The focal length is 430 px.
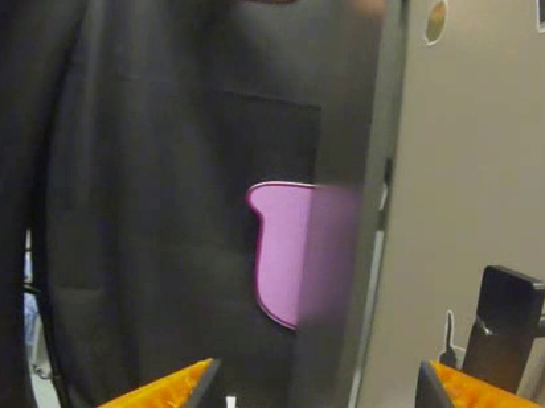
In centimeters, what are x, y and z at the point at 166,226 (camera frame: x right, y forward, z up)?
(-16.9, 65.5, -4.1)

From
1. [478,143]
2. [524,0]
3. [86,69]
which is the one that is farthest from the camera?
[86,69]

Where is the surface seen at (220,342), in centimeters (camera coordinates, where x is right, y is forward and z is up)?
(-9.3, 68.0, -26.6)

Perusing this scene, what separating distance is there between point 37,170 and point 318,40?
1.595ft

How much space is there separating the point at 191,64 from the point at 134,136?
15.6 centimetres

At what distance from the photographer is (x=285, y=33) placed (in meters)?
0.617

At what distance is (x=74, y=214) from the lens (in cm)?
60.3

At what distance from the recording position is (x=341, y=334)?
0.319 meters

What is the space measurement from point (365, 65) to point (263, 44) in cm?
33.2

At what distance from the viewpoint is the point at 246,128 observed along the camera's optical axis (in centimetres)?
64.3

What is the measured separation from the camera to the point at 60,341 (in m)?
0.617

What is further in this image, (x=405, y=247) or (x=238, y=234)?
(x=238, y=234)

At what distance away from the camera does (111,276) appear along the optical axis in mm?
642

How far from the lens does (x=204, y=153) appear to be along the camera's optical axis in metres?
0.647

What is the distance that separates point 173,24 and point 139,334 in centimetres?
58.2

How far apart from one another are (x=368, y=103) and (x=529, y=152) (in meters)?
0.184

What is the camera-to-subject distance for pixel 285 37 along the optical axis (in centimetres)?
61.8

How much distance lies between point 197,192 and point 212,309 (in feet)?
0.720

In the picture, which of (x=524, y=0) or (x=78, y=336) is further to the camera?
(x=78, y=336)

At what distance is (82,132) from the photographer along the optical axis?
0.588 m

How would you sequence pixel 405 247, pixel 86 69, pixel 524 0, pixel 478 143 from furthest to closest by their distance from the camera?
pixel 86 69 > pixel 405 247 > pixel 478 143 > pixel 524 0

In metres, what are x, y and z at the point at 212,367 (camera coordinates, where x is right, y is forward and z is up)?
(-0.023, 0.143, -0.068)

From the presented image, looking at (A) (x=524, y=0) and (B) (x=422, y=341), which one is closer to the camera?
(A) (x=524, y=0)
